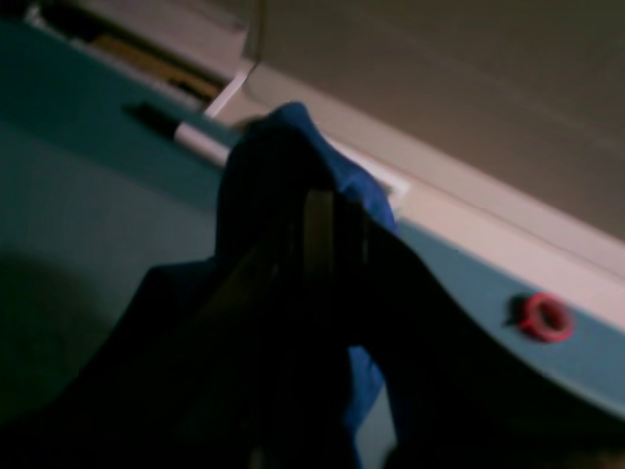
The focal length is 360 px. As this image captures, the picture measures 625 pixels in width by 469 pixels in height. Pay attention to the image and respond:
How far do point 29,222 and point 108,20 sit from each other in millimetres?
223

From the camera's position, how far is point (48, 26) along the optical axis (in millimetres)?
358

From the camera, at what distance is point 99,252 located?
277 millimetres

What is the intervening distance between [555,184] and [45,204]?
487mm

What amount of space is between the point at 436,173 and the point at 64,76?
37.7 cm

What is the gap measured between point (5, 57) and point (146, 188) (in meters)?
0.175

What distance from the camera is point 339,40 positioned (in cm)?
35.7

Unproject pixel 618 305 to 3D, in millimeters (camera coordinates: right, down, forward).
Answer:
(352, 82, 392)

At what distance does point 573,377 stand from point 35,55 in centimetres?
58.1

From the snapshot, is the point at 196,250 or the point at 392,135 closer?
the point at 196,250

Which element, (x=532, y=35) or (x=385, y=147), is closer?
(x=532, y=35)

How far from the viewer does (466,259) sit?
0.359m

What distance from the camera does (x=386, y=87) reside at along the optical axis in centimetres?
37.7

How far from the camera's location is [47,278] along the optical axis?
260mm

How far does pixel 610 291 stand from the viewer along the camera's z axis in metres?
0.399

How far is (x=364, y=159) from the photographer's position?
1.233 feet

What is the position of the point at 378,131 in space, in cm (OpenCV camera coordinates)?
(7.5, -11.6, 40.6)

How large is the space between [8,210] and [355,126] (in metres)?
0.313

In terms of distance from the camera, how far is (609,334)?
36.6cm

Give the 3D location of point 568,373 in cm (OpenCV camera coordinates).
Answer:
(24.5, 13.2, 32.9)
